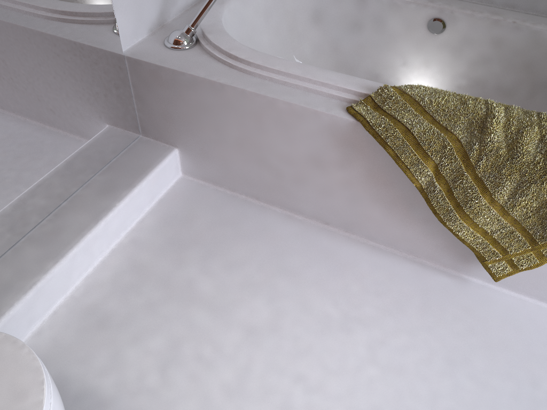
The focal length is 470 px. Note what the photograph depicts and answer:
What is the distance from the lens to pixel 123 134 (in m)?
1.68

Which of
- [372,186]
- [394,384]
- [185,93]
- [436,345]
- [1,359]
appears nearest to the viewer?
[1,359]

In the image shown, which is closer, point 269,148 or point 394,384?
point 394,384

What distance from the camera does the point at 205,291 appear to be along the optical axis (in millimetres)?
1445

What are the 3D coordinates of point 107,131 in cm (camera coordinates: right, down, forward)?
(-56, -25, 159)

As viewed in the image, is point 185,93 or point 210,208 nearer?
point 185,93

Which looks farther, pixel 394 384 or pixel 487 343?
pixel 487 343

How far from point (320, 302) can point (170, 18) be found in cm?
115

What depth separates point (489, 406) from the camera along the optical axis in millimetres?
1220

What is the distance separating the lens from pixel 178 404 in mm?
1198

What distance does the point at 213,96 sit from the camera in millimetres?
1495

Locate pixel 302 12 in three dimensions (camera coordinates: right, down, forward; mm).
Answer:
(126, -833, 2042)

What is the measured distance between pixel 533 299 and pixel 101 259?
136 cm

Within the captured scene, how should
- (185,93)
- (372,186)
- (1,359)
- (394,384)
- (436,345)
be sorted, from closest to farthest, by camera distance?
(1,359) < (394,384) < (436,345) < (372,186) < (185,93)

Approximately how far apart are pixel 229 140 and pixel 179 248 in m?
0.40

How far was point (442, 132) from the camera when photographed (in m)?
1.25

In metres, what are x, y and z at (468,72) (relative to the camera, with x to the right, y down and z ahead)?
(0.80, -0.54, 1.94)

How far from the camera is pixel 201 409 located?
1193 mm

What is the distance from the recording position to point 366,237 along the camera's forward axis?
160cm

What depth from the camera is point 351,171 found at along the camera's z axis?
4.74ft

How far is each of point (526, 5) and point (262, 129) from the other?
4.08 feet

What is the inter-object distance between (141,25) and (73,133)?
45 cm

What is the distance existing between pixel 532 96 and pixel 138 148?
154 cm
